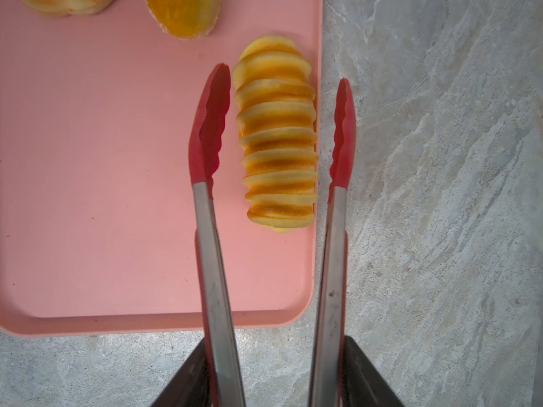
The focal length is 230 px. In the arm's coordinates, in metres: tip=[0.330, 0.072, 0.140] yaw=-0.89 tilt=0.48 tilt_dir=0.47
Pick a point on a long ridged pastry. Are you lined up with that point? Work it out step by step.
Long ridged pastry: at (275, 94)
Going straight down, the gripper lands at: (258, 278)
Offset right in the picture ≈ 0.011 m
Offset up in the picture ≈ 0.140 m
Picture right, in the arm's axes = (cos(yaw), sin(yaw)) = (cos(-0.89), sin(-0.89)) = (0.629, -0.777)
Picture up, in the arm's axes = (-sin(yaw), cos(yaw)) = (0.777, 0.629)
Move = offset right × picture right + offset up × picture up = 0.011 × (0.629, -0.777) + 0.140 × (0.777, 0.629) = (0.116, 0.080) m
New position = tip + move = (0.330, 0.072) + (0.116, 0.080) = (0.446, 0.152) m
Distance to move = √(0.116² + 0.080²) = 0.141 m
Lined up (within 0.02 m)? 0.141 ≥ 0.02, so no
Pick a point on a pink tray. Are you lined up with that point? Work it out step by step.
Pink tray: at (87, 88)
Going straight down, the gripper lands at: (258, 278)
Offset right in the picture ≈ -0.141 m
Offset up in the picture ≈ 0.154 m
Picture right, in the arm's axes = (cos(yaw), sin(yaw)) = (cos(-0.89), sin(-0.89)) = (0.629, -0.777)
Picture up, in the arm's axes = (-sin(yaw), cos(yaw)) = (0.777, 0.629)
Move = offset right × picture right + offset up × picture up = -0.141 × (0.629, -0.777) + 0.154 × (0.777, 0.629) = (0.031, 0.206) m
New position = tip + move = (0.330, 0.072) + (0.031, 0.206) = (0.361, 0.278) m
Distance to move = √(0.031² + 0.206²) = 0.208 m
Lined up (within 0.02 m)? 0.208 ≥ 0.02, so no
